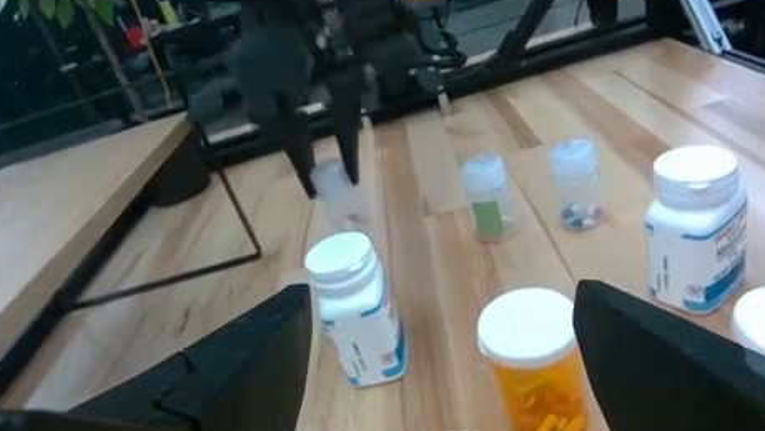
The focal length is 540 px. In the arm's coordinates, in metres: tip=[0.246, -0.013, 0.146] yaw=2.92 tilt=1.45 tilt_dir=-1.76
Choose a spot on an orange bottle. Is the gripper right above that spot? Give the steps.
Orange bottle: at (526, 333)
Spot straight below the gripper: below the picture
Offset right in the picture ≈ 0.023 m
Offset up in the picture ≈ 0.091 m
Picture right, in the arm's axes = (cos(yaw), sin(yaw)) = (cos(2.92), sin(2.92)) = (-0.976, 0.220)
Picture up, in the arm's axes = (-sin(yaw), cos(yaw)) = (-0.220, -0.976)
Move = offset right × picture right + offset up × picture up = 0.023 × (-0.976, 0.220) + 0.091 × (-0.220, -0.976) = (-0.042, -0.084) m
Goal = tip + move = (0.246, -0.013) + (-0.042, -0.084) = (0.204, -0.097) m
Distance to move = √((-0.042)² + (-0.084)²) = 0.094 m
Lined up (within 0.02 m)? 0.094 ≥ 0.02, so no
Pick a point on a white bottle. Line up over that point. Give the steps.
White bottle: at (356, 310)
Spot straight below the gripper: below the picture
Offset right in the picture ≈ -0.059 m
Offset up in the picture ≈ 0.148 m
Picture right, in the arm's axes = (cos(yaw), sin(yaw)) = (cos(2.92), sin(2.92)) = (-0.976, 0.220)
Picture up, in the arm's axes = (-sin(yaw), cos(yaw)) = (-0.220, -0.976)
Move = offset right × picture right + offset up × picture up = -0.059 × (-0.976, 0.220) + 0.148 × (-0.220, -0.976) = (0.025, -0.157) m
Goal = tip + move = (0.246, -0.013) + (0.025, -0.157) = (0.271, -0.170) m
Distance to move = √(0.025² + (-0.157)²) = 0.159 m
Lined up before moving (within 0.02 m)? 0.159 ≥ 0.02, so no
